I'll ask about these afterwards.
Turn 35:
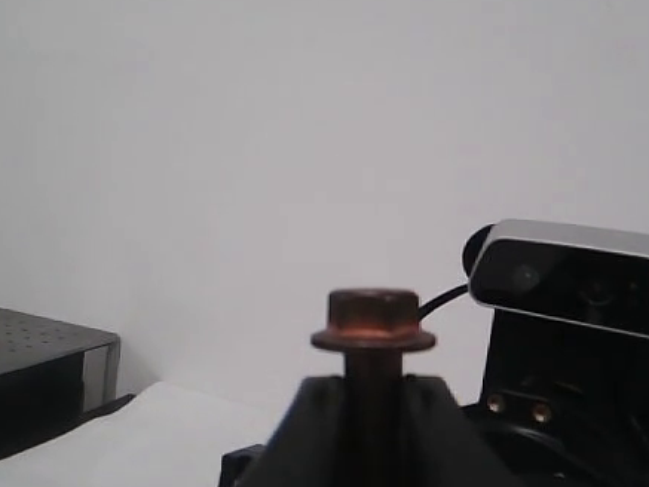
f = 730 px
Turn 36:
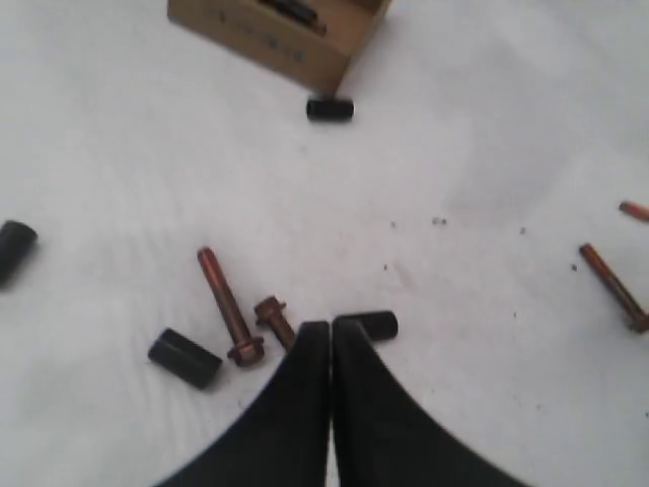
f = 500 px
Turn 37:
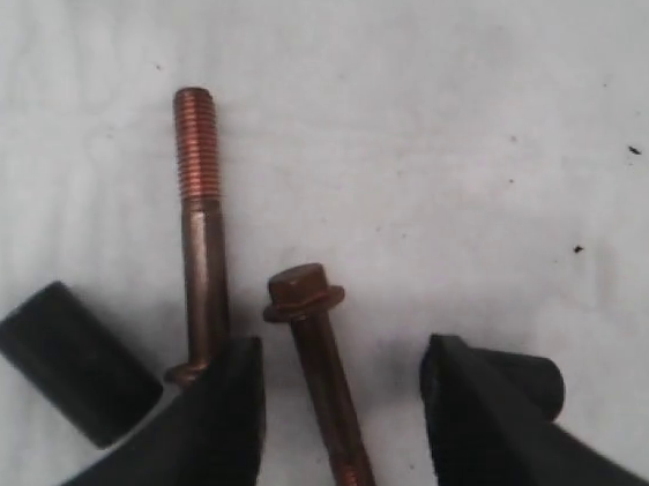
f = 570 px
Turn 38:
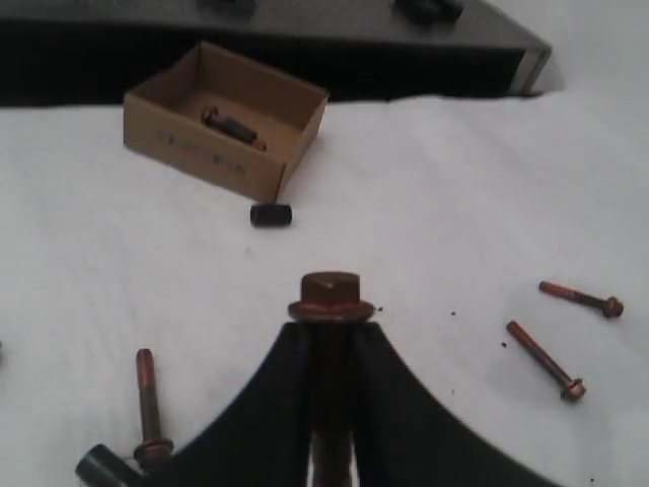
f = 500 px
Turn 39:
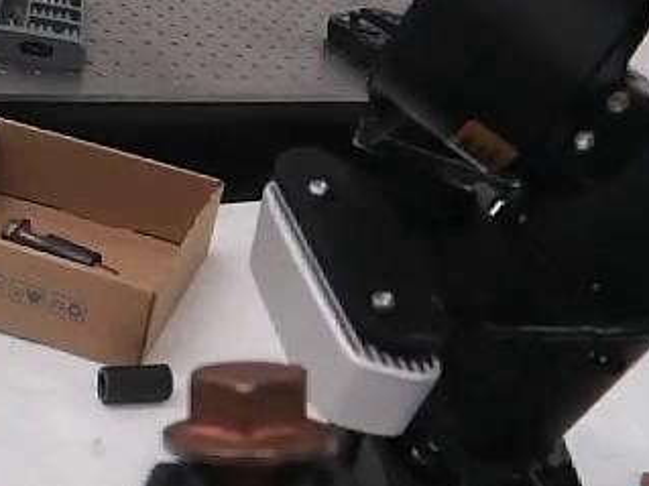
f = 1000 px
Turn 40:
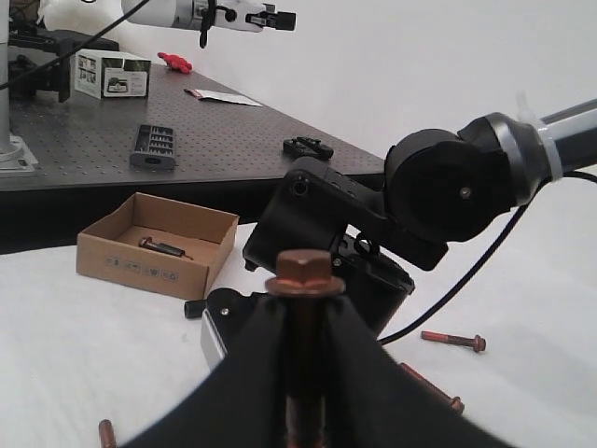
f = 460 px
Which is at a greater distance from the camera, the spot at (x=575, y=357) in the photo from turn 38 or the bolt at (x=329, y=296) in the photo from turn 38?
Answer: The spot at (x=575, y=357) in the photo from turn 38.
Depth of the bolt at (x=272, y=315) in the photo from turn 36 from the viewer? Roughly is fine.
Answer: Roughly 27 cm.
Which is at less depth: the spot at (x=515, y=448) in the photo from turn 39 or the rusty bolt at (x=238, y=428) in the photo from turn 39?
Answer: The rusty bolt at (x=238, y=428) in the photo from turn 39.
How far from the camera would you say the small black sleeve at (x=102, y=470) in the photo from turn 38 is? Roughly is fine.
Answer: That's 24 cm.
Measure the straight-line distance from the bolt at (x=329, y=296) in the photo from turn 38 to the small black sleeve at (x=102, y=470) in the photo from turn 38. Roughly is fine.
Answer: approx 19 cm
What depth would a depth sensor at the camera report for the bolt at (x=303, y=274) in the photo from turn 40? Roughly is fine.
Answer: 11 cm.
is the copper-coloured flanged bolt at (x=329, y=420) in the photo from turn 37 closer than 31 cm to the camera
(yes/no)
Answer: yes
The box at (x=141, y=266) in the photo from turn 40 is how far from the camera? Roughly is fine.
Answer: I'd say 50 cm.
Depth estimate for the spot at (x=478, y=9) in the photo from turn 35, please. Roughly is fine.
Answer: 69 cm.
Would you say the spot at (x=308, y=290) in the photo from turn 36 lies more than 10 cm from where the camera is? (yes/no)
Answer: yes
